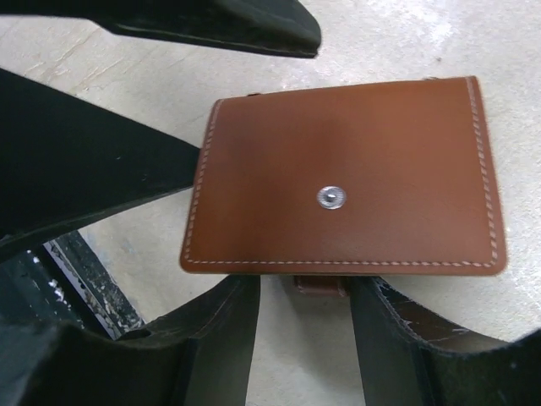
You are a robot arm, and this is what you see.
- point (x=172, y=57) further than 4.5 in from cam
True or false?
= True.
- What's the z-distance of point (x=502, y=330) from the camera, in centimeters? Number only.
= 13.0
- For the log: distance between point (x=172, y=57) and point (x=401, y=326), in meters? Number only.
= 0.175
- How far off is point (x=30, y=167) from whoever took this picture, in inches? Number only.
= 4.4
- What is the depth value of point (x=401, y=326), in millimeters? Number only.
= 77
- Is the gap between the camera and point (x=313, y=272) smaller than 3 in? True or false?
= False.
